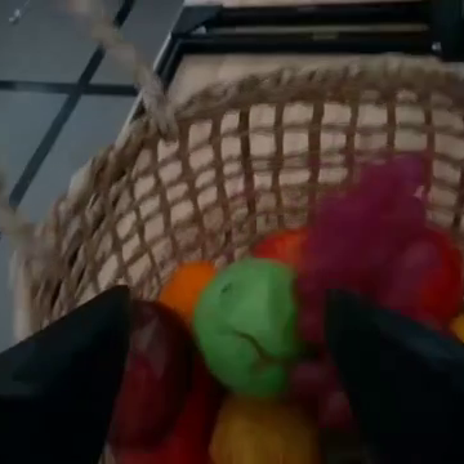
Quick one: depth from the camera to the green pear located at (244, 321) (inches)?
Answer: The green pear located at (244, 321) lies at roughly 8.5 inches from the camera.
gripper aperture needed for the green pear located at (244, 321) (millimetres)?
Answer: The width across the green pear located at (244, 321) works out to 56 millimetres.
